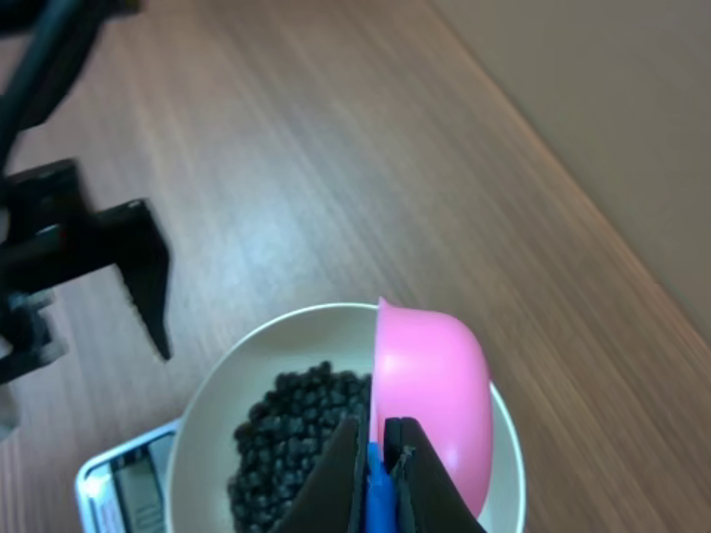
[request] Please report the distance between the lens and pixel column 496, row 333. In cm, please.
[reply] About 37.9 cm.
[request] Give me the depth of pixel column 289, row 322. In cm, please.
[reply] About 26.3 cm.
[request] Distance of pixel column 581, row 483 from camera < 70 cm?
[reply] Yes.
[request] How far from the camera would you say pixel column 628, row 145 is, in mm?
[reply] About 413 mm.
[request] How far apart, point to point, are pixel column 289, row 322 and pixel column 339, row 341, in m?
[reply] About 0.039 m.
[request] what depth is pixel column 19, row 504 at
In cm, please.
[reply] About 29.5 cm.
